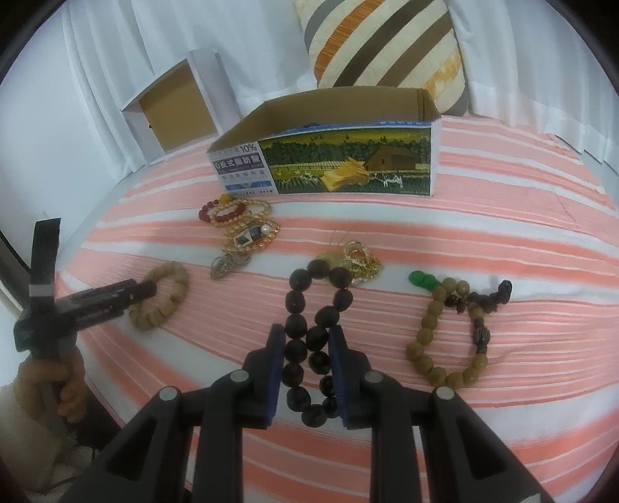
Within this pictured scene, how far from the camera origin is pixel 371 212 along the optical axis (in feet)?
0.751

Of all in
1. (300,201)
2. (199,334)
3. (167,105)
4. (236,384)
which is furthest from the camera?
(167,105)

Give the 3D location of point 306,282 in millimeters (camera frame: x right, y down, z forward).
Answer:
(0, 9, 134)

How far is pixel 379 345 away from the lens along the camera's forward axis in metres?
0.146

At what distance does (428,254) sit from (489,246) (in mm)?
65

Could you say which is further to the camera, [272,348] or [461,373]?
[461,373]

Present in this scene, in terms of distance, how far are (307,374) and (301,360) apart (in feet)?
0.124

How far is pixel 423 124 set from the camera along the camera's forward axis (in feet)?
0.548

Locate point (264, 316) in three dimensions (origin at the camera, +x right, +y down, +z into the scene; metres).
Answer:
(-0.033, 0.040, 0.183)

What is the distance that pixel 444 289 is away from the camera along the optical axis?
0.150m

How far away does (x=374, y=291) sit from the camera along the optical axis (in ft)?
0.579

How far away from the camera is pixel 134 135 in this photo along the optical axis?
683 mm

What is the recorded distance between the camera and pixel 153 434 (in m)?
0.046

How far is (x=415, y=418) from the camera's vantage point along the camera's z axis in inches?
2.38

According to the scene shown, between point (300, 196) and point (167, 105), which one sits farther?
point (167, 105)

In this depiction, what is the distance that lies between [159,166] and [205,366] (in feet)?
2.480

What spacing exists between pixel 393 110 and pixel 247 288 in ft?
1.148

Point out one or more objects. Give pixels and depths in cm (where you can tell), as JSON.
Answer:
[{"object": "open picture-printed cardboard box", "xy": [348, 163], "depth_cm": 22.7}, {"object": "striped pillow", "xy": [387, 43]}, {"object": "green charm", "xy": [423, 280], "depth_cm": 16.5}, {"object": "dark brown bead bracelet", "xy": [298, 279]}, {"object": "red bead bracelet", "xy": [223, 213]}, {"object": "small white box", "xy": [174, 108], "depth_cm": 62.2}]
